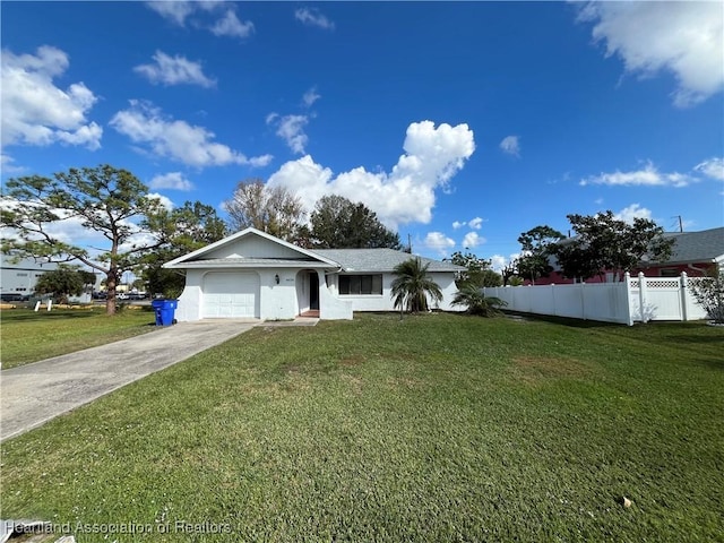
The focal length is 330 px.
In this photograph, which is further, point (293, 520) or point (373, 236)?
point (373, 236)

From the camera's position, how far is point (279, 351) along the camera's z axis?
8562 millimetres

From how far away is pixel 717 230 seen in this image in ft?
74.2

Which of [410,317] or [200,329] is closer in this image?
[200,329]

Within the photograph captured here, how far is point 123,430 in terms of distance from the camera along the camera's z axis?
395 cm

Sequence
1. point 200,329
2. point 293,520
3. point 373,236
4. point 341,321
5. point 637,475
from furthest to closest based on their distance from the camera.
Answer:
1. point 373,236
2. point 341,321
3. point 200,329
4. point 637,475
5. point 293,520

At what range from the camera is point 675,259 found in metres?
21.7

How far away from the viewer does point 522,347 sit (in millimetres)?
8781

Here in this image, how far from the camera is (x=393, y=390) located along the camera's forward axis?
531 centimetres

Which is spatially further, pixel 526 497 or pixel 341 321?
pixel 341 321

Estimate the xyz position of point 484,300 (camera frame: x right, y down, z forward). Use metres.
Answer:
(7.04, 1.66, 19.14)

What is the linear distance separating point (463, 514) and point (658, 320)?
15238 mm

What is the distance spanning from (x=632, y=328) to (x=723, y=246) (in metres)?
15.0

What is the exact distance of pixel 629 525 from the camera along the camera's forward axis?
2.40 meters

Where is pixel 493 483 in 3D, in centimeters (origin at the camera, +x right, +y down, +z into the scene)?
(113, 182, 286)

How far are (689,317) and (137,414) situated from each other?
18.0m

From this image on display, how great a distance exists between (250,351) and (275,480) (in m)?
6.06

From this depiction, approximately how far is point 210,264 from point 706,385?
16.7 meters

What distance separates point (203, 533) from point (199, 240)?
3650 centimetres

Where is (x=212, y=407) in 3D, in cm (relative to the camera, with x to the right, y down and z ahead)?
(-208, 189, 464)

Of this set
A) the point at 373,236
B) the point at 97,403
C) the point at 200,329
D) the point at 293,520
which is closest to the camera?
the point at 293,520

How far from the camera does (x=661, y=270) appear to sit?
75.3ft

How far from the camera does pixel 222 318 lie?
16.4 meters
